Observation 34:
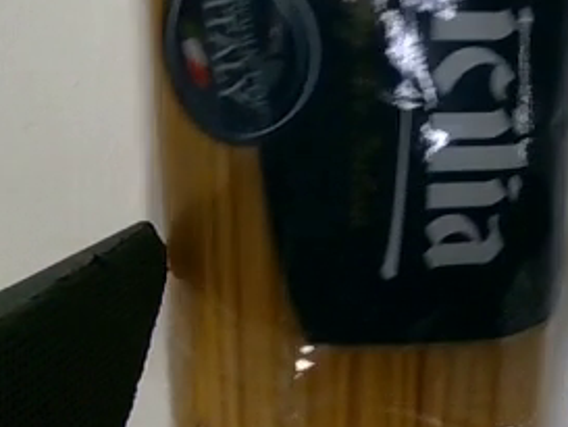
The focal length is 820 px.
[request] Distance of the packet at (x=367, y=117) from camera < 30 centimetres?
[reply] yes
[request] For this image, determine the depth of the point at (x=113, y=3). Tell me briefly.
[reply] About 16.5 centimetres.
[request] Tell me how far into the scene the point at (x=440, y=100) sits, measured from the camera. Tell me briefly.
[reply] It's roughly 12.8 centimetres from the lens.
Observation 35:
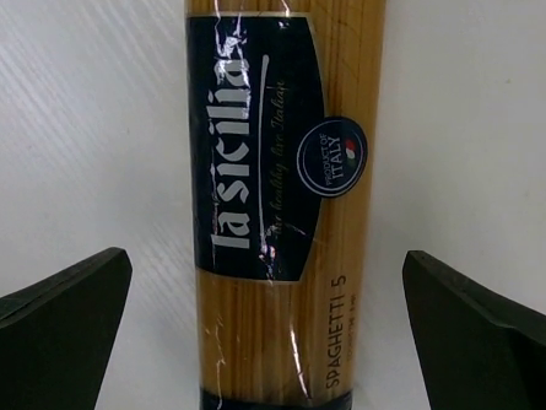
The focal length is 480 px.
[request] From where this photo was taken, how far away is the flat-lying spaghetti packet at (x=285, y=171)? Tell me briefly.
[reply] Its depth is about 18.1 centimetres.
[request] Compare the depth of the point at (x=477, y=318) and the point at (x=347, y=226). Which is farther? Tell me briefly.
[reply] The point at (x=347, y=226) is further.
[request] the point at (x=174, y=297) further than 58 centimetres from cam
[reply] no
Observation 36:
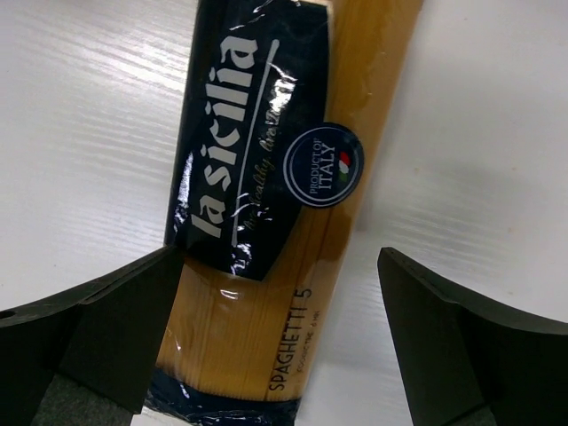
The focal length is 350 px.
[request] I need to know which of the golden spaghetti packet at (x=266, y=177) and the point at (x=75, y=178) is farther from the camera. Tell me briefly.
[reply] The farther one is the point at (x=75, y=178).
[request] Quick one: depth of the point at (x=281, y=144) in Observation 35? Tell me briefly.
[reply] Looks like 17.7 centimetres.
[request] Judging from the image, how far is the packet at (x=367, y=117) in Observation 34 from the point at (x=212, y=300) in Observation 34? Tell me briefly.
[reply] About 4.5 centimetres apart.
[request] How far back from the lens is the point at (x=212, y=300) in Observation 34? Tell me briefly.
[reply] The point at (x=212, y=300) in Observation 34 sits about 15.1 centimetres away.
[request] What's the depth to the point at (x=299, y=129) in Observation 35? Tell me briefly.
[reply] Somewhere near 17.6 centimetres.
